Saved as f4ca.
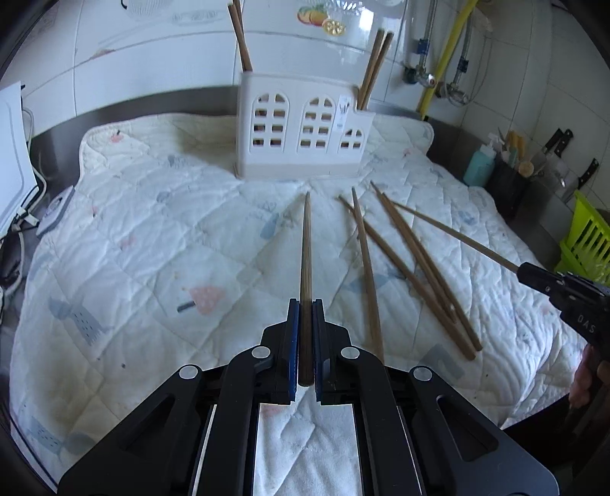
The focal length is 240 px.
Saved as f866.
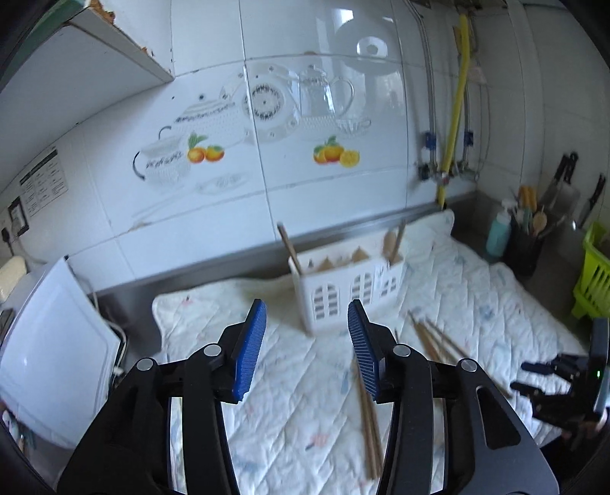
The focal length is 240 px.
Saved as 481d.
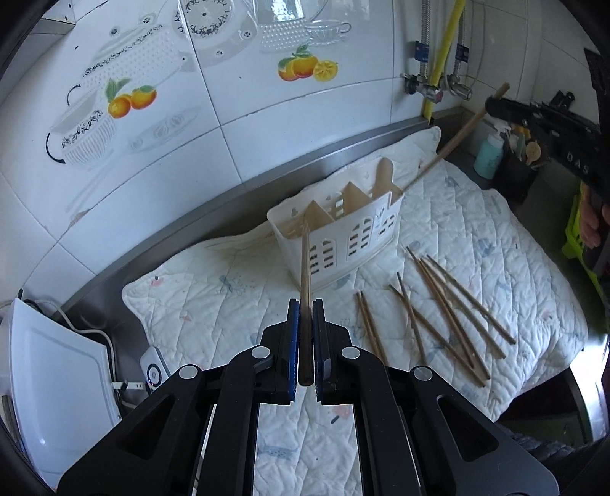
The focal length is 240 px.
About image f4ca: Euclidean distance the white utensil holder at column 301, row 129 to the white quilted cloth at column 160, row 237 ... 207 millimetres
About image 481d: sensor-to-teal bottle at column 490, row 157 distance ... 428 millimetres
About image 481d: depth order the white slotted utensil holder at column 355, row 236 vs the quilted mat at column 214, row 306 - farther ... The quilted mat
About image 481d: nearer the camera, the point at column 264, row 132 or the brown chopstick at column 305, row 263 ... The brown chopstick at column 305, row 263
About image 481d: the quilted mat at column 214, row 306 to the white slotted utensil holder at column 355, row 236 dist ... 255 millimetres
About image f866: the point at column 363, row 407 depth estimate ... 270 millimetres
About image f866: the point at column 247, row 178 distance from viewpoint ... 402 millimetres
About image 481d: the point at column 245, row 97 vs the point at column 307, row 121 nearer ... The point at column 245, row 97
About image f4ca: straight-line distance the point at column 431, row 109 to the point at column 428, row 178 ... 248 millimetres
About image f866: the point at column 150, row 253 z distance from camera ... 399 millimetres
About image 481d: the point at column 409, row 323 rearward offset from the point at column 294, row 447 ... 84 millimetres
